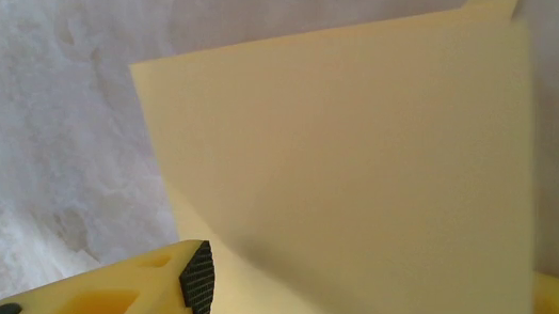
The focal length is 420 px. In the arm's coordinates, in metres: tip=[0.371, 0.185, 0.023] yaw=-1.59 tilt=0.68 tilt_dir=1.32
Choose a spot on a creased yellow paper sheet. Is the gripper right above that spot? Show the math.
Creased yellow paper sheet: at (350, 163)
Where the gripper would land: (335, 238)
Offset right in the image ≈ 0.004 m
Offset up in the image ≈ 0.020 m
Image right, in the arm's axes = (cos(yaw), sin(yaw)) = (cos(-1.59), sin(-1.59)) = (-0.019, -1.000)
Image up, in the arm's axes = (-sin(yaw), cos(yaw)) = (1.000, -0.019)
Move = offset right * image right + offset up * image up = 0.004 * (-0.019, -1.000) + 0.020 * (1.000, -0.019) = (0.020, -0.004) m
Target = tip + move = (0.371, 0.185) + (0.020, -0.004) = (0.391, 0.181) m
Distance to move = sqrt(0.020^2 + (-0.004)^2) = 0.02040 m
Lined up (within 0.02 m)? 0.02040 >= 0.02, so no
